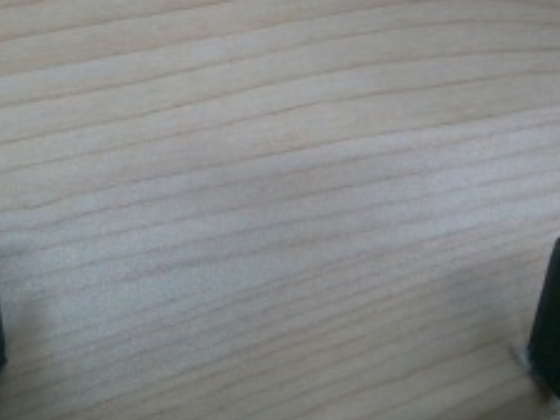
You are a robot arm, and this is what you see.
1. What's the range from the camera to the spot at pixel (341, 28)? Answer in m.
about 0.134 m
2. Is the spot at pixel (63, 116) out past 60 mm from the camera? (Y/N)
Y
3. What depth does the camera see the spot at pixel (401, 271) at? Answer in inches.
about 4.2 in
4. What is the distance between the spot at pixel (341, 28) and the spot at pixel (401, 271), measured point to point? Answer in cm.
about 6.2 cm
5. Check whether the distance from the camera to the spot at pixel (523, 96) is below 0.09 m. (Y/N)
N
